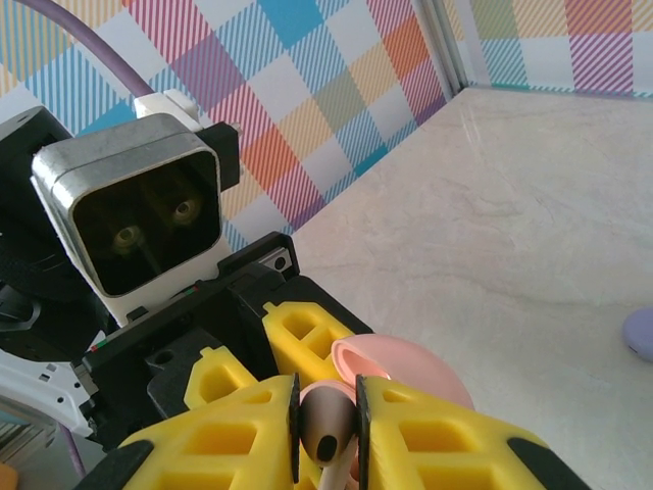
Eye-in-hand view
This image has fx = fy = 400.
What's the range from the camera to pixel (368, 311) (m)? 0.527 metres.
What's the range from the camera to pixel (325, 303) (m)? 0.143 metres.
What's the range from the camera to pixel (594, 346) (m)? 0.364 metres.
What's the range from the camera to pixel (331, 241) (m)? 0.675 metres.
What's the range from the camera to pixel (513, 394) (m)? 0.369 metres.
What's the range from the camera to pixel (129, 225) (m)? 0.106 metres.
